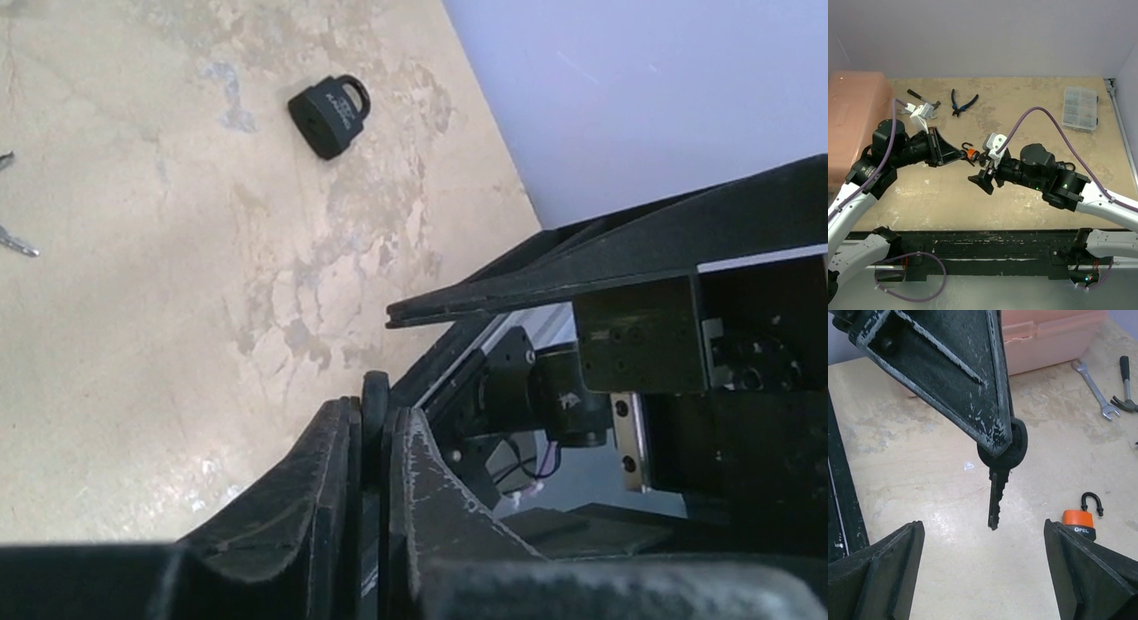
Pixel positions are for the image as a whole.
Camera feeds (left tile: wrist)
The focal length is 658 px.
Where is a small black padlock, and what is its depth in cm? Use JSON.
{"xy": [331, 113], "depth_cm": 52.5}
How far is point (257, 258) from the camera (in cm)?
48.1
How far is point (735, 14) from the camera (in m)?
0.623
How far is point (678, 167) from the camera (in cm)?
71.8
